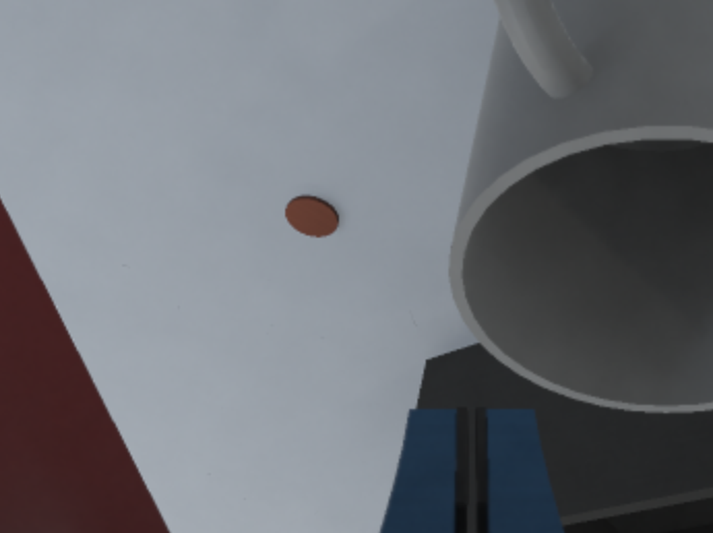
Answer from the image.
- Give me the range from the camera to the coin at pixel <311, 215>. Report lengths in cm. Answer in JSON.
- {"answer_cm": 34.8}
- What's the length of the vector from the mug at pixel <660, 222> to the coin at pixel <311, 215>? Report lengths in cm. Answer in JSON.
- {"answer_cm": 13.4}
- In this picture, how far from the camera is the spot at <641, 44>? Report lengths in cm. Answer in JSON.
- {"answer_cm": 17.9}
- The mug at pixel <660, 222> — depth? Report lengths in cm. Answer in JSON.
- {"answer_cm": 26.5}
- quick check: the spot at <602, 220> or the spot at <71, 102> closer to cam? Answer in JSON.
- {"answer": "spot at <602, 220>"}
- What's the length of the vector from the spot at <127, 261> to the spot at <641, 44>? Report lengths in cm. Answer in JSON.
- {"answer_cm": 26.7}
